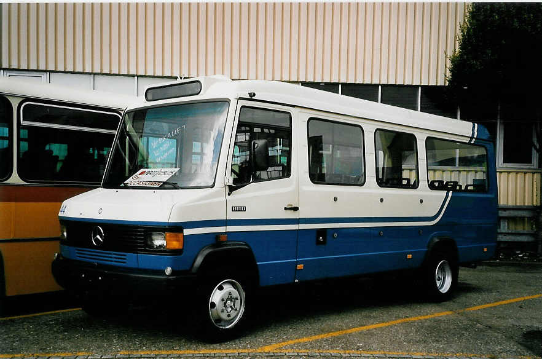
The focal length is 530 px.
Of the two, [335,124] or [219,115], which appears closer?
[219,115]

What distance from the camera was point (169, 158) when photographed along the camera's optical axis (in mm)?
5910

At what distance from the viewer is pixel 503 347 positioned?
5.95 m

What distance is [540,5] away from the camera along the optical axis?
40.0 feet

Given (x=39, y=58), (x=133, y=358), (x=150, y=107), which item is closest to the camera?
(x=133, y=358)

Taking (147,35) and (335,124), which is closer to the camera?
(335,124)

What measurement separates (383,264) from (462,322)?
1272 mm

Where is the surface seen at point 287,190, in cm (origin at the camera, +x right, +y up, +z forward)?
(19, -13, 628)

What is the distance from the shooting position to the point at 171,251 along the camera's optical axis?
17.0 feet

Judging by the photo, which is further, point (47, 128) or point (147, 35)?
point (147, 35)

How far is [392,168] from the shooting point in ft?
25.7

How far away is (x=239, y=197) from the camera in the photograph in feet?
18.9

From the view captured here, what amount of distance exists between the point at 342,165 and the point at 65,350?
396 cm

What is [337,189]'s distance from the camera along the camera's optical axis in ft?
22.7

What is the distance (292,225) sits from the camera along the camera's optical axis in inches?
249

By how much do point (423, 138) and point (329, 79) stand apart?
6.63 metres

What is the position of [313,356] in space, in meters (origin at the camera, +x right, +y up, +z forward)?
(0.43, -1.80, 5.42)

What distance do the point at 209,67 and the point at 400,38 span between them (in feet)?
17.3

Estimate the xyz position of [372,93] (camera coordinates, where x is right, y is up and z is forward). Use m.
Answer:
(2.83, 2.38, 14.80)

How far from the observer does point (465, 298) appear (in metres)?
8.80

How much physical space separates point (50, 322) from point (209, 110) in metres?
3.33

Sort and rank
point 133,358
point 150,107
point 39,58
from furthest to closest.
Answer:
point 39,58 > point 150,107 > point 133,358

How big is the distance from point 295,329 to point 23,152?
4079mm
